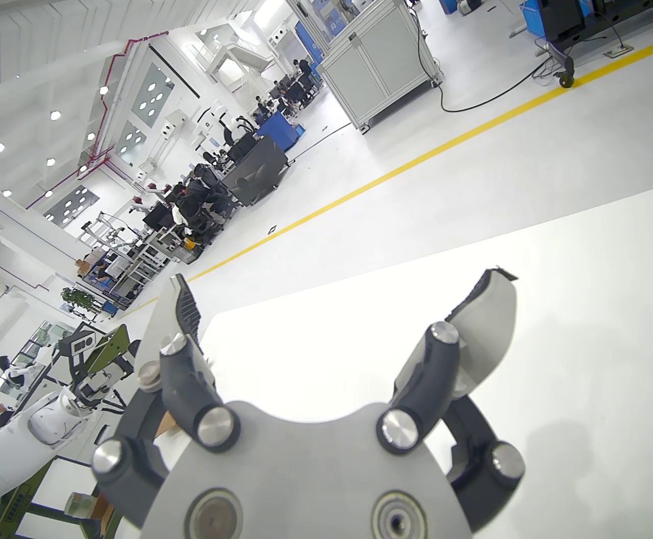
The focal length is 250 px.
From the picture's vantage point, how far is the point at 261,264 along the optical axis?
2335mm

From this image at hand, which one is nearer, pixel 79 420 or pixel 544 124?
pixel 79 420

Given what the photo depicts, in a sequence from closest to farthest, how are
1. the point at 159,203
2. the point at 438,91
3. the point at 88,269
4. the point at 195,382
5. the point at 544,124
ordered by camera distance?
1. the point at 195,382
2. the point at 544,124
3. the point at 438,91
4. the point at 159,203
5. the point at 88,269

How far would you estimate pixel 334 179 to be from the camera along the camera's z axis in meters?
2.473

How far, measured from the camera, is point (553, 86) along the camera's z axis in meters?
1.254

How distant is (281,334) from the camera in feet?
1.714

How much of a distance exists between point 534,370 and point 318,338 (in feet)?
1.028

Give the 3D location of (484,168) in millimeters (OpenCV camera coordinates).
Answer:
(921, -508, 1262)

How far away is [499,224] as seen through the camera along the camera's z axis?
1010mm

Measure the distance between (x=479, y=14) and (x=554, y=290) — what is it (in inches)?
183.19

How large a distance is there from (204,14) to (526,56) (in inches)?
225.57

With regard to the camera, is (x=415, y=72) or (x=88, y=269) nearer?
(x=415, y=72)

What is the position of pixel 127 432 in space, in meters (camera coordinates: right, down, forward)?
(-0.055, 0.050, 0.067)

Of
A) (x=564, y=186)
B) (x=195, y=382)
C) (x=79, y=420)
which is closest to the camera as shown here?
(x=195, y=382)

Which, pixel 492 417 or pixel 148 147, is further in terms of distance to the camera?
pixel 148 147

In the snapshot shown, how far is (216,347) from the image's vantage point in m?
0.664

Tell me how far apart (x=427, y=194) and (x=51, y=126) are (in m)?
6.133

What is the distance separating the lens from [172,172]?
5.338 metres

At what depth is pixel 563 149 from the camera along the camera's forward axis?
996mm

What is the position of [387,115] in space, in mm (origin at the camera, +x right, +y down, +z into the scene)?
(820, -1665, 2684)

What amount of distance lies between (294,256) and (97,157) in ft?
19.714

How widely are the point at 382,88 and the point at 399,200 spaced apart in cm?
160.7

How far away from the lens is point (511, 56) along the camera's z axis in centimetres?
173.1
